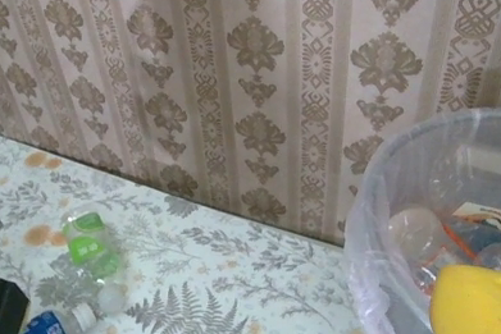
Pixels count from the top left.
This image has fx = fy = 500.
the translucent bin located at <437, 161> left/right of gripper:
Right.
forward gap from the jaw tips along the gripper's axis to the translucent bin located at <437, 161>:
0.316 meters.
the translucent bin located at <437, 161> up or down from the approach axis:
Down.
